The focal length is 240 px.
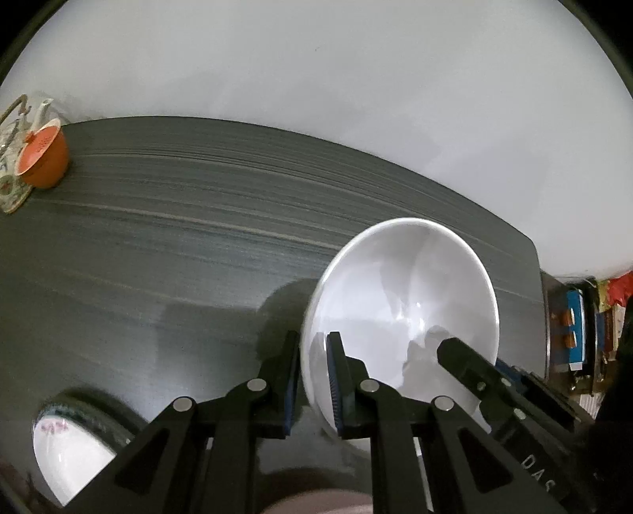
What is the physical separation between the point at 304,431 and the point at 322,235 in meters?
0.177

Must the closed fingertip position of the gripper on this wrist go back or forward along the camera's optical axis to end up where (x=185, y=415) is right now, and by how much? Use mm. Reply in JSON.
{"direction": "back", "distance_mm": 73}

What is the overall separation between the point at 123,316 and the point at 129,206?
107 millimetres

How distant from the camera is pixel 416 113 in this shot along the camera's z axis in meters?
0.218

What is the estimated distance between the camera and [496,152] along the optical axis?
23.6cm

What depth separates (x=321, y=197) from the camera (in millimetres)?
246

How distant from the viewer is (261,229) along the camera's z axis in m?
0.216

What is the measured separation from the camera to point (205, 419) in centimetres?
6.0

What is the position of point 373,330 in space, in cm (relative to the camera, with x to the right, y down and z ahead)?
(3.8, 3.7, 15.0)

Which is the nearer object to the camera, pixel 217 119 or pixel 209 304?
pixel 209 304

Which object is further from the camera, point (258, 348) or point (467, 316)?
point (258, 348)

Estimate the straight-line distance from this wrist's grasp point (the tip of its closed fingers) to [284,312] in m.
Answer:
0.072

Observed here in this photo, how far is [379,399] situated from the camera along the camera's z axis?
0.066 meters

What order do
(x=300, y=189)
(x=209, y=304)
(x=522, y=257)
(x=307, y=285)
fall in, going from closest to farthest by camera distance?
1. (x=209, y=304)
2. (x=307, y=285)
3. (x=300, y=189)
4. (x=522, y=257)

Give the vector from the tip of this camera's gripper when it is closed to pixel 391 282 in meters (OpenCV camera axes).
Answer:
(0.049, -0.029, 0.017)

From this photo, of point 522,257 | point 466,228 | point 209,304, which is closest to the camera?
point 209,304

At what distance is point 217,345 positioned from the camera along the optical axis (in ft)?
0.573

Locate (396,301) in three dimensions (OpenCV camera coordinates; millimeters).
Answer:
(54, 19, 153)

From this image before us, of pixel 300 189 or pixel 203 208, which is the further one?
pixel 300 189

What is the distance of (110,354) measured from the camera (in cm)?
14.1

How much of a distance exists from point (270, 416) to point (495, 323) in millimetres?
135

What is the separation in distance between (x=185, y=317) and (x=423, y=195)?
31.6 centimetres

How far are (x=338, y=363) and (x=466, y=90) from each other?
11.50 inches

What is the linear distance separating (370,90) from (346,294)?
21.8 cm

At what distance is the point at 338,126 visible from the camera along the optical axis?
9.96 inches

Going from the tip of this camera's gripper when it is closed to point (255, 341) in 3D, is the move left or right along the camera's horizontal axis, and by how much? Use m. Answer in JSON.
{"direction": "left", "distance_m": 0.045}

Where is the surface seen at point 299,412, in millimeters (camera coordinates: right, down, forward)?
(-11, 113, 175)
